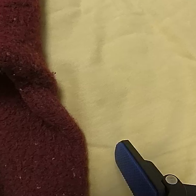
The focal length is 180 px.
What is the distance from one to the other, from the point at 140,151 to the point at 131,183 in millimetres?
38

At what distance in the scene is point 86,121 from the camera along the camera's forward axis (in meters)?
0.135

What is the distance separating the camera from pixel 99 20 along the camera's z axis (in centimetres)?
15.7

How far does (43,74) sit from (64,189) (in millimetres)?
84

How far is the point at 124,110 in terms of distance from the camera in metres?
0.139

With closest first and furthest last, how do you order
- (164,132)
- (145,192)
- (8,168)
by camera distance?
(145,192), (8,168), (164,132)

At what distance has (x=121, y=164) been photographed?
0.115 metres

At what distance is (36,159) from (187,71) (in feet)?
0.479

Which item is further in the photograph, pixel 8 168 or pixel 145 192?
pixel 8 168

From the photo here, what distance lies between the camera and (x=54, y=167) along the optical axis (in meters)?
0.119

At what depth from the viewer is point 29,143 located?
0.397 feet

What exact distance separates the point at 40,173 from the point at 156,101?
105mm

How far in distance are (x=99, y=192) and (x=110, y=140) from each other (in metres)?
0.041

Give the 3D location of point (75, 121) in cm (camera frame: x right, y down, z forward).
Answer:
(-1.6, 1.7, 13.3)

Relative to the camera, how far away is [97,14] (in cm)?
15.9

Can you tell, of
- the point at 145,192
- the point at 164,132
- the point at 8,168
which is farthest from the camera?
the point at 164,132

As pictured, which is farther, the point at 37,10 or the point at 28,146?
the point at 37,10

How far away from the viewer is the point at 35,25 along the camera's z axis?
13.5cm

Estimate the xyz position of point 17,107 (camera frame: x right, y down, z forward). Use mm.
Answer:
(-60, 8, 126)

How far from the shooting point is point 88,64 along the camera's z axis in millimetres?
145

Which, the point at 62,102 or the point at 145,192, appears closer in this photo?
the point at 145,192

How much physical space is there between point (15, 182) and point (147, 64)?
0.139 metres

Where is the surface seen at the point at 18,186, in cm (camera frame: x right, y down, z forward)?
(-5.4, 6.7, 11.2)
